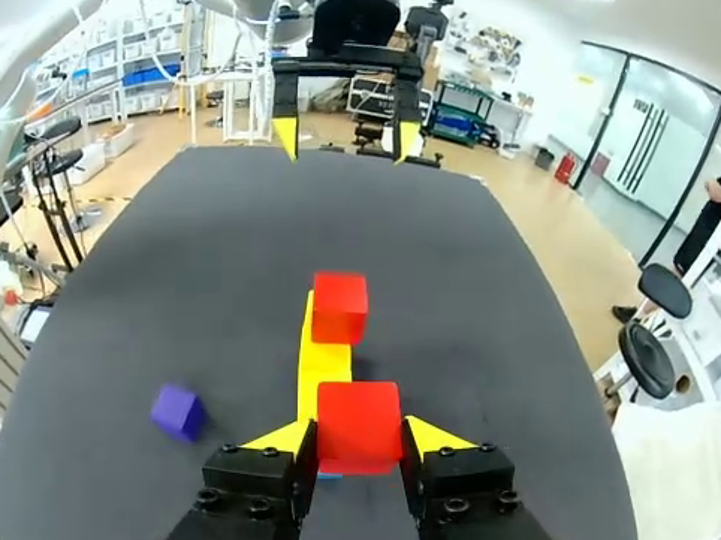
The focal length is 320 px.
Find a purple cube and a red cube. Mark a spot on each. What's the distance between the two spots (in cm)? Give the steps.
Purple cube: pixel (178, 415), depth ≈ 18.9 cm
Red cube: pixel (338, 317), depth ≈ 17.1 cm
Difference across the image ≈ 14.1 cm
Depth difference = 18.9 - 17.1 = 1.8 cm
Total distance = √(difference across the image² + depth difference²) = √(14.1² + 1.8²) = 14.2 cm
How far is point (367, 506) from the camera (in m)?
0.202
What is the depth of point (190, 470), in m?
0.189
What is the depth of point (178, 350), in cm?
25.5
